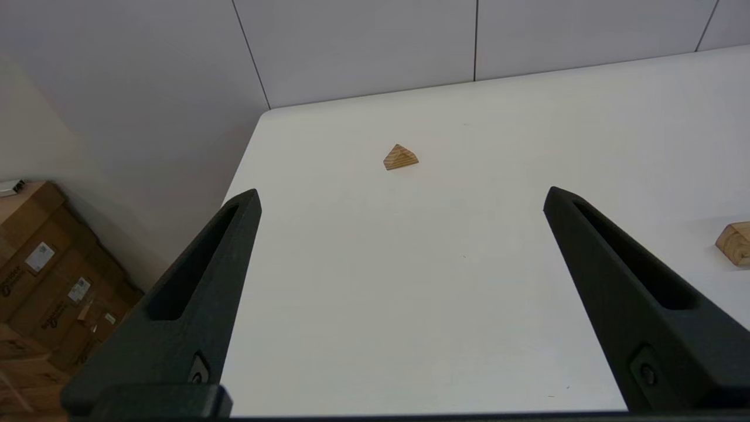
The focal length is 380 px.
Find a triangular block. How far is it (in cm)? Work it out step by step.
Pixel: (399, 159)
Edges: (384, 159), (412, 152)
Size in the image = √((412 - 384)² + (159 - 152)²) = 29 px
True size ≈ 4.2 cm
Depth = focal length × true size / size in the image = 380 × 4.2 / 29 = 55.0 cm
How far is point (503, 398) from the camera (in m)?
0.300
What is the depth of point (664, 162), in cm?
48.7
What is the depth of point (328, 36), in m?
0.643
